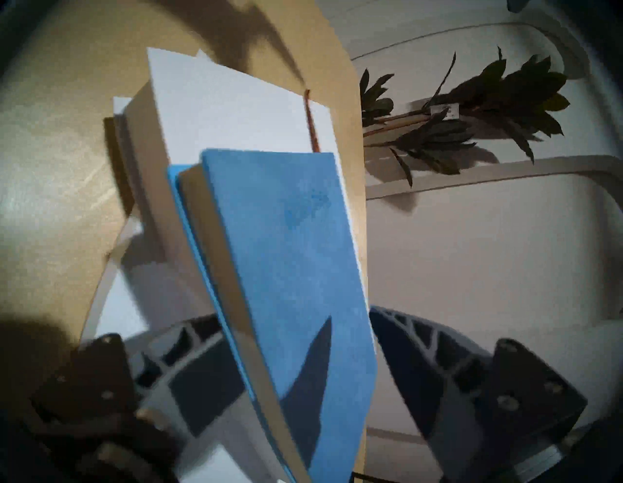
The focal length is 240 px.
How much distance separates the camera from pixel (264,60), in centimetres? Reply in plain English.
Pixel (264,60) has a depth from the camera of 22.0 centimetres.
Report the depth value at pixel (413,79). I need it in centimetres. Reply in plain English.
Pixel (413,79) lies at roughly 153.7 centimetres from the camera.
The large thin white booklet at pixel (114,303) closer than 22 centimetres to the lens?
Yes
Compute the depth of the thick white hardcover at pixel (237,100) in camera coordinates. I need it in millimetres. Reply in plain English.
Looking through the camera, the thick white hardcover at pixel (237,100) is about 105 millimetres away.
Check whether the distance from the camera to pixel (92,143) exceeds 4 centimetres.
Yes
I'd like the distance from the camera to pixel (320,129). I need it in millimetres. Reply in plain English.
From the viewpoint of this photo, pixel (320,129) is 183 millimetres away.
